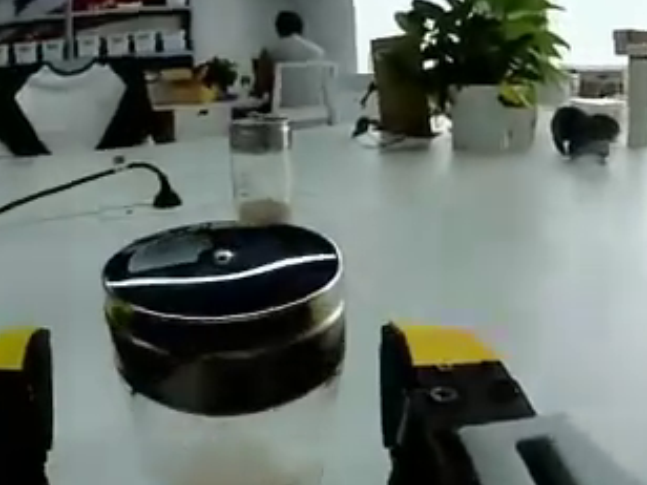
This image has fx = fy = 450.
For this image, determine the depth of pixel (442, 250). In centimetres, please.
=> 40.7 cm.
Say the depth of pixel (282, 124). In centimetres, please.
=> 36.0 cm.
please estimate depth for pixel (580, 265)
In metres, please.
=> 0.347 m.
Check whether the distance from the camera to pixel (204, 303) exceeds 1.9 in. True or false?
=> True.
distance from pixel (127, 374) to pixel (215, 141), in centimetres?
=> 105.7 cm.
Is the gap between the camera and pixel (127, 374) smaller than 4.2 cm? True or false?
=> False.
